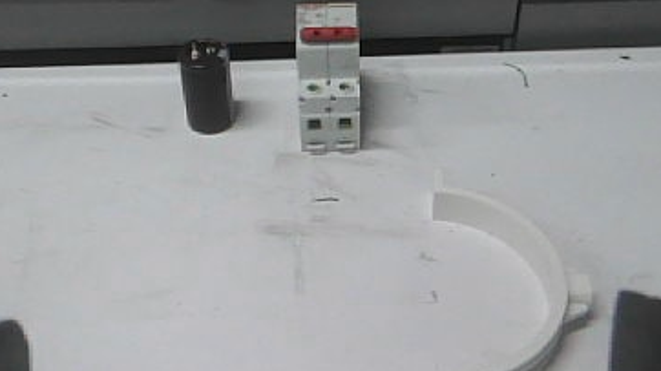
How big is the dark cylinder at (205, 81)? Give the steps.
True span ≈ 5.7 cm
Edges: (202, 40), (210, 133)
Span in pixels = √((210 - 202)² + (133 - 40)²) = 93 px
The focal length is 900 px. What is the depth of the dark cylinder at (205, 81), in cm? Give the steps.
Depth = focal length × true span / span in pixels = 900 × 5.7 / 93 = 55.2 cm
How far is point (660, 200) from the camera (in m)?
0.486
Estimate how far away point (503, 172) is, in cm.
50.7
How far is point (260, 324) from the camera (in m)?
0.432
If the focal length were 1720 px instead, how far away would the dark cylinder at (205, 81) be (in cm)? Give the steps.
Depth = focal length × true span / span in pixels = 1720 × 5.7 / 93 = 105.4 cm
